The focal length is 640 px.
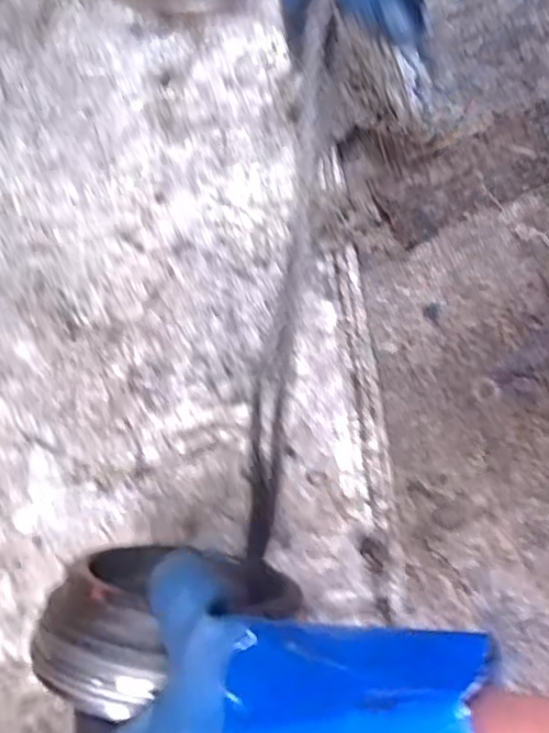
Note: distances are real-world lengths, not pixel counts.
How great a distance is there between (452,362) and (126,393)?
0.876 feet

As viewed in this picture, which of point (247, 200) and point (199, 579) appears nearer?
point (199, 579)

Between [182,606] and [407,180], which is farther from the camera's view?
[407,180]

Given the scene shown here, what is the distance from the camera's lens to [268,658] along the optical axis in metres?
0.307

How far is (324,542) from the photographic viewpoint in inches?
19.72

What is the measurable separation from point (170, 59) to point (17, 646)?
0.506 m

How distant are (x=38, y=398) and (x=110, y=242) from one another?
142 millimetres

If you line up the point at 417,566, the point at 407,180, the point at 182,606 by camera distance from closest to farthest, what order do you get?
the point at 182,606 → the point at 417,566 → the point at 407,180

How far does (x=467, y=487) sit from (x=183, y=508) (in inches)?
8.70

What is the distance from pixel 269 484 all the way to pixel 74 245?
294 mm

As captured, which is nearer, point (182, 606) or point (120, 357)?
point (182, 606)

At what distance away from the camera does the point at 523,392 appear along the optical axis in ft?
1.654

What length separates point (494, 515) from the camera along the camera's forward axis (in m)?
0.494

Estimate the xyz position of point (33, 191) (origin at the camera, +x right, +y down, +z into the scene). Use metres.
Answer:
(-0.206, -0.159, 0.594)

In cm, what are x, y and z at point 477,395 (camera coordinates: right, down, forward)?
(16.9, 2.2, 50.8)

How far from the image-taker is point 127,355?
55.6 cm

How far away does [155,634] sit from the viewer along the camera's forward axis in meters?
0.353

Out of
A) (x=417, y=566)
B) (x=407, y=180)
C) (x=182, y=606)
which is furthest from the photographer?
(x=407, y=180)

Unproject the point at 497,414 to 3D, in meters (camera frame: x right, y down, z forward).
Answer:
(0.185, 0.038, 0.503)

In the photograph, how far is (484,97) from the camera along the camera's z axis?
0.552m

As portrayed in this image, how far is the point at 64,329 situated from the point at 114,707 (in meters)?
0.308

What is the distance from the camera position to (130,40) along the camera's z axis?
618 millimetres

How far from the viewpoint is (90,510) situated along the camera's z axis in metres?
0.537
